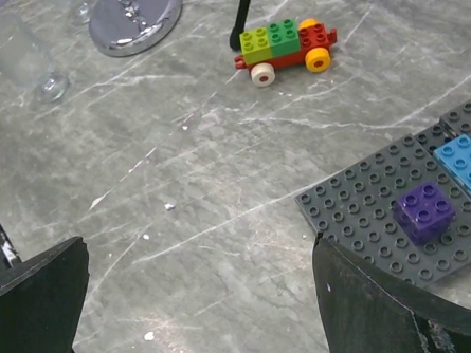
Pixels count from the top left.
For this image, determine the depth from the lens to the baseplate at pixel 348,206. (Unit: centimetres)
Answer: roughly 38.4 centimetres
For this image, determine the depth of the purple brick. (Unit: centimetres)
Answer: roughly 32.4 centimetres
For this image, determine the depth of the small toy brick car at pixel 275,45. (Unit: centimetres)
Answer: roughly 46.2 centimetres
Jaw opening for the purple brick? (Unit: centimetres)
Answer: roughly 4.2 centimetres
